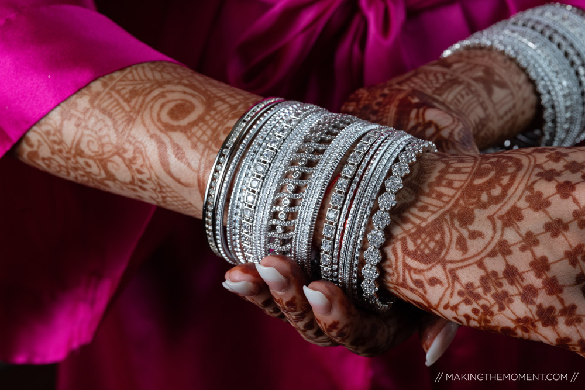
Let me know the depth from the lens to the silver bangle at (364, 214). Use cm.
27.8 centimetres.
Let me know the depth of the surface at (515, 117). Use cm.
40.1 centimetres.
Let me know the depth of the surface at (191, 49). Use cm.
40.6 centimetres.
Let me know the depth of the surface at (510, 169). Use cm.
27.6 centimetres.
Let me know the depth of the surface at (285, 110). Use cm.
30.2 centimetres.
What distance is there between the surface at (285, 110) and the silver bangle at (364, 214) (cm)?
5.8 centimetres.
